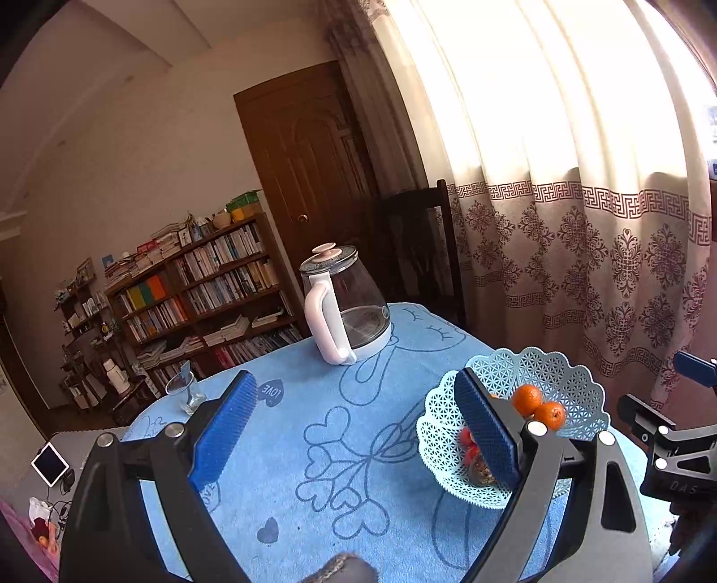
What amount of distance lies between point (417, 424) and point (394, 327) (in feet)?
0.981

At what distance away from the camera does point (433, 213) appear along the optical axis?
1.247 meters

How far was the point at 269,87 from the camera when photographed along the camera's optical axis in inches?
62.80

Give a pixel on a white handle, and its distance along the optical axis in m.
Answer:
(316, 315), 0.399 m

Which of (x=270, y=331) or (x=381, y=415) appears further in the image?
(x=270, y=331)

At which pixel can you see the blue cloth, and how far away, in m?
(314, 449), 0.330 m

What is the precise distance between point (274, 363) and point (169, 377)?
221.8cm

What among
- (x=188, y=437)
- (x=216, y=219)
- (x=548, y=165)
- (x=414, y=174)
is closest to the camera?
(x=188, y=437)

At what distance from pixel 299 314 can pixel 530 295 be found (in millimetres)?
1594

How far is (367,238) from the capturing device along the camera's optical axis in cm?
207.1

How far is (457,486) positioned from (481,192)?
1048 millimetres

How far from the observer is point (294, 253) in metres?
2.036

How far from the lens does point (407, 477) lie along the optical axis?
256 millimetres

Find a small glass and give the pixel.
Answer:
(186, 393)

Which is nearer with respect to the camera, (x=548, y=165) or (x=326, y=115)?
(x=548, y=165)

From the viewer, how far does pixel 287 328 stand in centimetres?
202.1

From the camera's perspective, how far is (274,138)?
68.34 inches

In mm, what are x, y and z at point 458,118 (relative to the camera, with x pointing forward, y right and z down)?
(841, 391, -676)

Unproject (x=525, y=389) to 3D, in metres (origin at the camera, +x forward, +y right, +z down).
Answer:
(0.264, 0.197, 0.110)

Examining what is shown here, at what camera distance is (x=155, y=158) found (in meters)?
1.594
